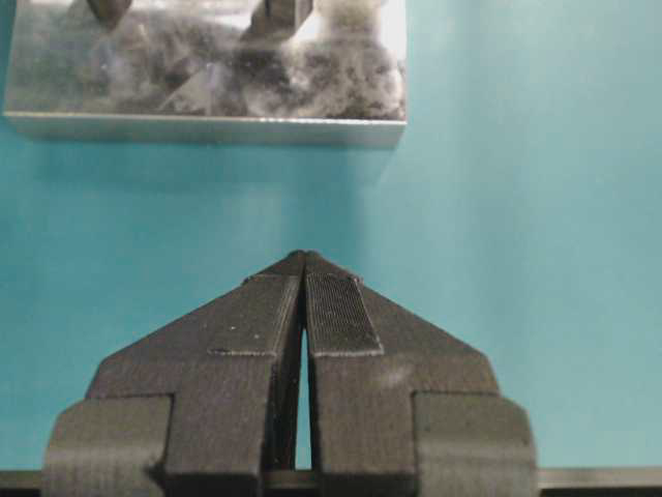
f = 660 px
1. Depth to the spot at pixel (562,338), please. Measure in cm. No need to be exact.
The depth is 25 cm.
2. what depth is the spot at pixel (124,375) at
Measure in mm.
The spot at pixel (124,375) sits about 82 mm away.
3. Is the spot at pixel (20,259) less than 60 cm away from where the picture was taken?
yes
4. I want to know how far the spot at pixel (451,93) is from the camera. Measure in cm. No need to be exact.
About 27 cm.
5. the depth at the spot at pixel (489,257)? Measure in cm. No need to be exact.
25 cm.
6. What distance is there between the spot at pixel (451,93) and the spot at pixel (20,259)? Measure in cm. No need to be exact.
roughly 18 cm
